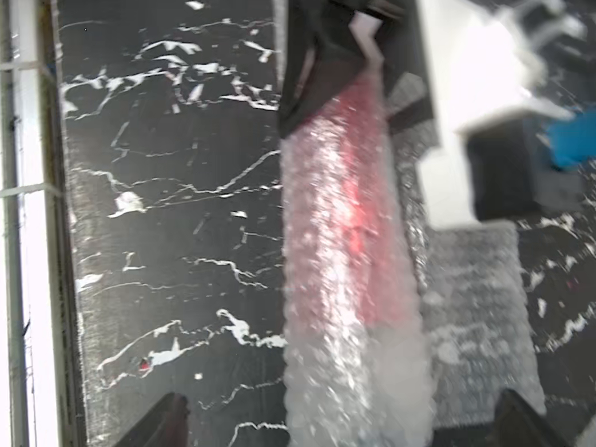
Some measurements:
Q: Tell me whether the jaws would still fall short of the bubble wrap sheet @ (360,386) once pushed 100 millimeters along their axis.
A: no
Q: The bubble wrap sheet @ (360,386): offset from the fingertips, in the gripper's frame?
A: 6 millimeters to the right / 56 millimeters down / 51 millimeters forward
